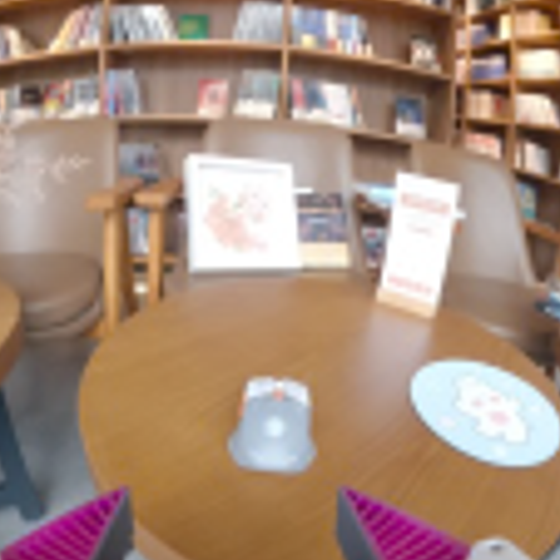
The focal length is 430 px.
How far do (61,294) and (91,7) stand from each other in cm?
164.7

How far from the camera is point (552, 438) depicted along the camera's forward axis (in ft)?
1.283

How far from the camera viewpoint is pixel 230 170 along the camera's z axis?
1073 mm

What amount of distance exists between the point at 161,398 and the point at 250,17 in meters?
1.949

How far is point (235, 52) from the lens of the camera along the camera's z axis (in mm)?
1951

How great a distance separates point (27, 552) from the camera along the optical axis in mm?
84

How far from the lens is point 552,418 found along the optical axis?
1.403 feet

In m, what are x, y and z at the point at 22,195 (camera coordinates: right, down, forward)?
(-0.763, -0.277, 1.128)

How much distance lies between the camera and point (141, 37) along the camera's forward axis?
69.14 inches

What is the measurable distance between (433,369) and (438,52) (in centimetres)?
213.2

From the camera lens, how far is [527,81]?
248.1cm

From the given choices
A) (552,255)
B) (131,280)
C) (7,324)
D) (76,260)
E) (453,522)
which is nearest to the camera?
(453,522)

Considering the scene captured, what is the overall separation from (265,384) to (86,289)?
0.673 metres

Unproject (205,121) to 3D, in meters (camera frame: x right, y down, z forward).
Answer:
(-0.357, -0.811, 2.077)

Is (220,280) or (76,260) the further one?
(76,260)

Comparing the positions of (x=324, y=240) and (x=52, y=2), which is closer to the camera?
(x=324, y=240)

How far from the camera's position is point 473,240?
1.310 m

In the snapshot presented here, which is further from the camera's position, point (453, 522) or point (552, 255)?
point (552, 255)

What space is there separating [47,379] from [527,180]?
11.235ft

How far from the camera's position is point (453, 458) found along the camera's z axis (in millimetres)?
365

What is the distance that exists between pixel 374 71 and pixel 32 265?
1.943 m

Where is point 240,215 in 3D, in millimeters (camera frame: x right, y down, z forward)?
(-96, -163, 1079)

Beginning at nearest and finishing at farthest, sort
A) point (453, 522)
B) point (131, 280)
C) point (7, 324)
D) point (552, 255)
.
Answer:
point (453, 522), point (7, 324), point (131, 280), point (552, 255)
